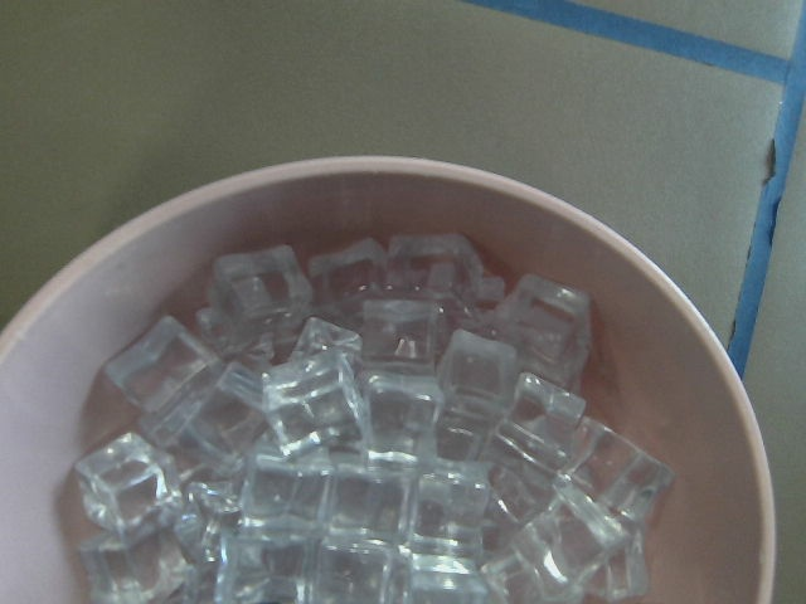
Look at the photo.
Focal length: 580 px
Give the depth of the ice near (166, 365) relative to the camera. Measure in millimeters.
172
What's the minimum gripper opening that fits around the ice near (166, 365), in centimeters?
2.6
